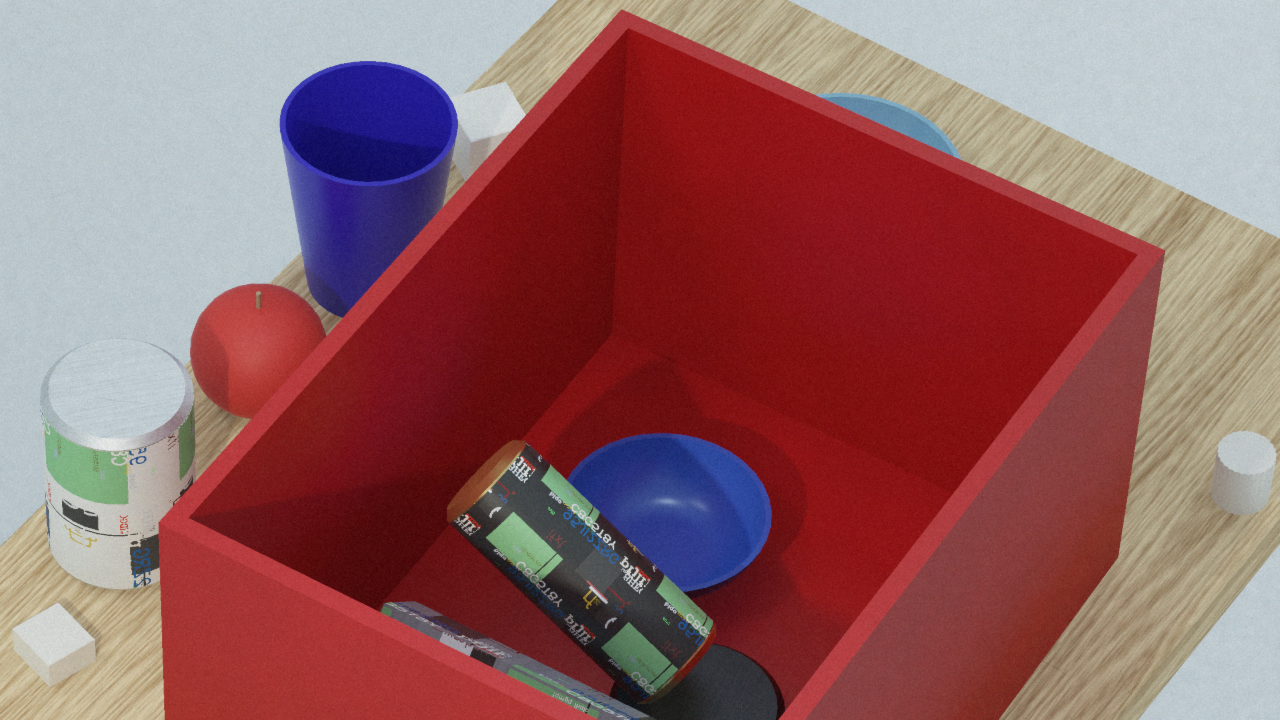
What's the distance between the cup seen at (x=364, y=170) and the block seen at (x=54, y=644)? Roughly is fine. Roughly 0.3 meters
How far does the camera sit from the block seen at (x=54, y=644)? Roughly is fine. Roughly 2.8 meters
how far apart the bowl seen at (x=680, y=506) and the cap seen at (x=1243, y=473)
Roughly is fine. Roughly 0.3 meters
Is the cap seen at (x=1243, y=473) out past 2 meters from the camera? Yes
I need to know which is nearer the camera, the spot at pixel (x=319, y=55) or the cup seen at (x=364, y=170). The cup seen at (x=364, y=170)
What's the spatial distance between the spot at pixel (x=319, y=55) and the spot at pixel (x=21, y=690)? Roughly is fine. Roughly 1.6 meters
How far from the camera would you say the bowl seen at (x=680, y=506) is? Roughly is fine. Roughly 2.9 meters
